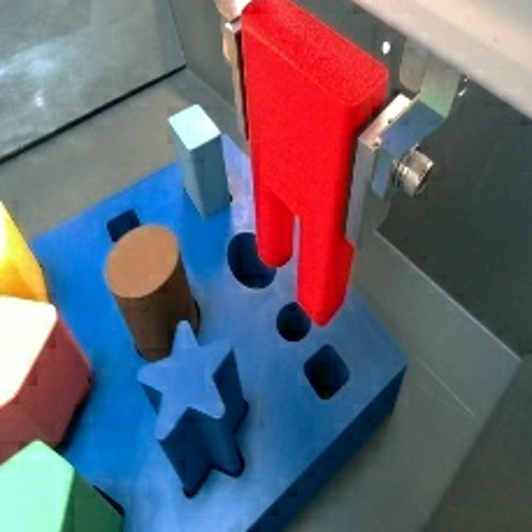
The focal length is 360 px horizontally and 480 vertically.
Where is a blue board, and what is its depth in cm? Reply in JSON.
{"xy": [314, 396], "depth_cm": 20.7}
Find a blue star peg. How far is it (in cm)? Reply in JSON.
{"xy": [196, 393], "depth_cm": 15.7}
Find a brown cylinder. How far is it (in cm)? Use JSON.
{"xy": [145, 272], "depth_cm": 19.4}
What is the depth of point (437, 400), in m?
0.253
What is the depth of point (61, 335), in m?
0.184
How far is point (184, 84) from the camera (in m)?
0.501
